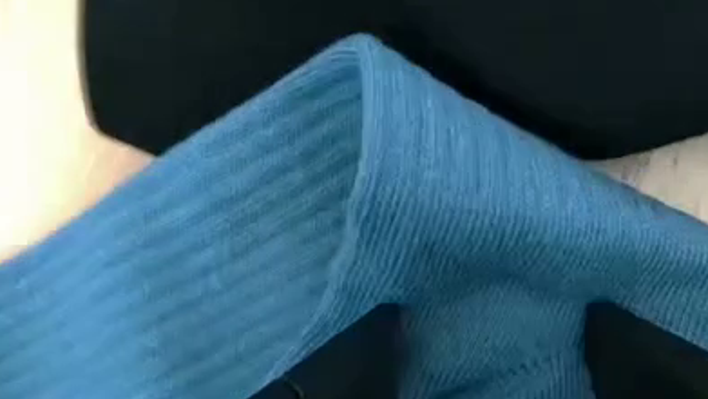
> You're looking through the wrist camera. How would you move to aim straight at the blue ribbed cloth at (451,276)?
0.8 cm to the left / 1.2 cm up
